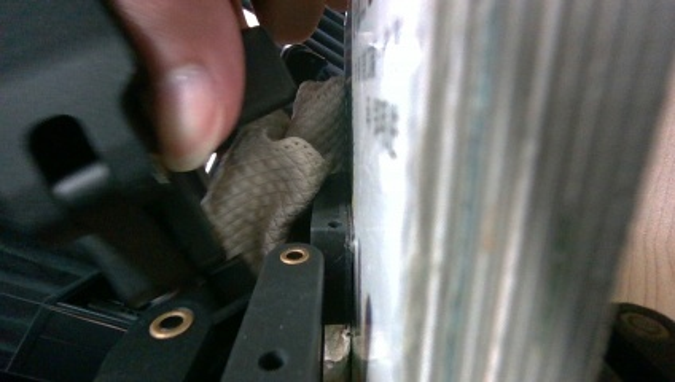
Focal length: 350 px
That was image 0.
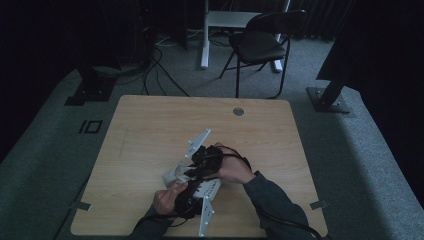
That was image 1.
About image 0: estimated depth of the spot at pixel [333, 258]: 95 millimetres.
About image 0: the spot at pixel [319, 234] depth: 94 millimetres.
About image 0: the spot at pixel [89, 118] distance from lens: 53 millimetres.
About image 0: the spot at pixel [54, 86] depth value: 52 millimetres.
